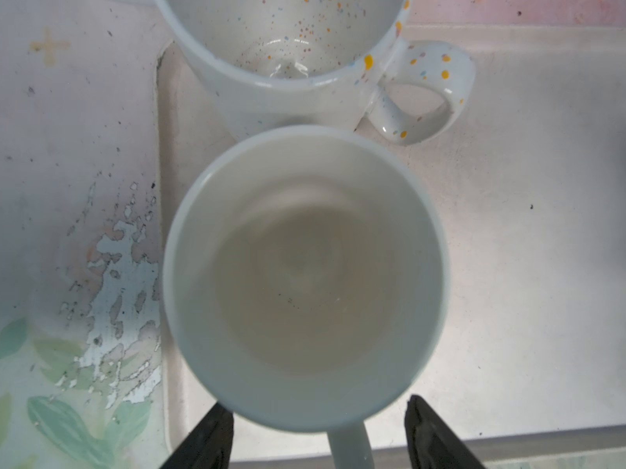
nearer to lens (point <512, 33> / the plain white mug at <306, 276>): The plain white mug at <306, 276>.
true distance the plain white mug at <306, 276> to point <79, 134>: 168 millimetres.
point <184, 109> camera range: 178 millimetres.
